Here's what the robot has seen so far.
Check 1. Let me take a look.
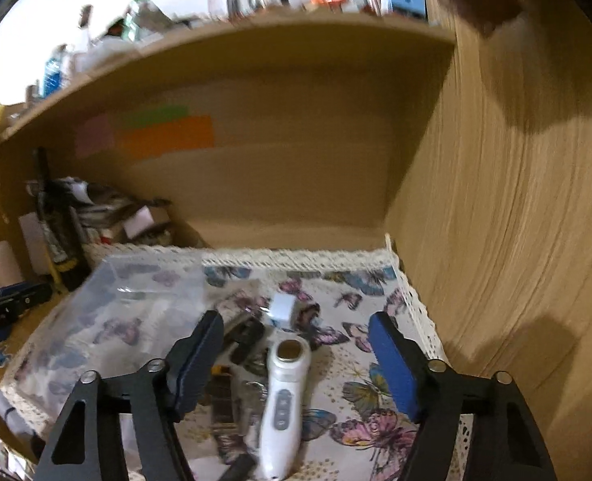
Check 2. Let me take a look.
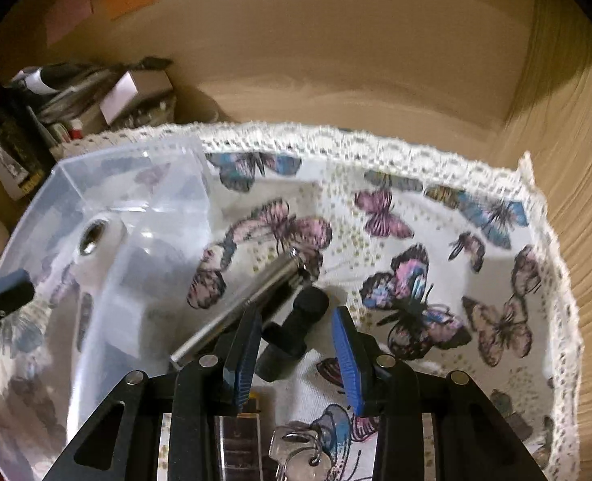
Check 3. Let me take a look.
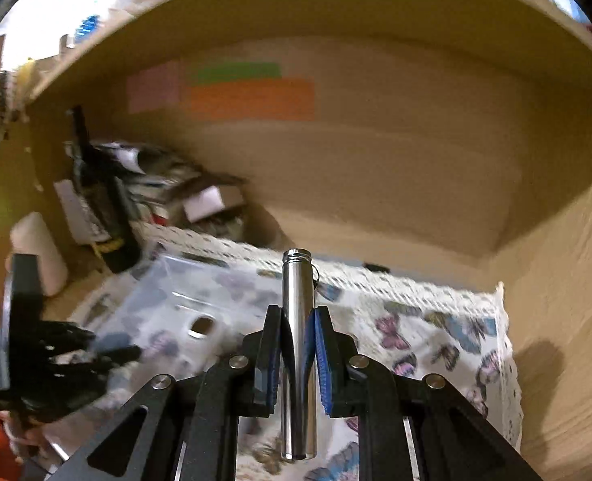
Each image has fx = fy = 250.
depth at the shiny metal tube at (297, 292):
11.6 cm.
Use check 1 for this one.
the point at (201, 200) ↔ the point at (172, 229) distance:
8.6 cm.
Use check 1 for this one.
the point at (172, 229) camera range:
46.6 cm.
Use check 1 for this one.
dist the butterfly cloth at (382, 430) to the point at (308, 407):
7.5 cm.
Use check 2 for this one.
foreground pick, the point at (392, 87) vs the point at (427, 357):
The point at (427, 357).
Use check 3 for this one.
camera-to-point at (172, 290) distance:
32.1 cm.
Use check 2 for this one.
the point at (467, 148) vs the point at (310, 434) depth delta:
14.9 cm.
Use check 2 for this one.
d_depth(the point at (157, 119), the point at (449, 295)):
9.1 cm.
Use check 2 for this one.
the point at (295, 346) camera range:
12.4 cm.
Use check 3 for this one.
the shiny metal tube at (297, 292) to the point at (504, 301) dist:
31.9 cm.
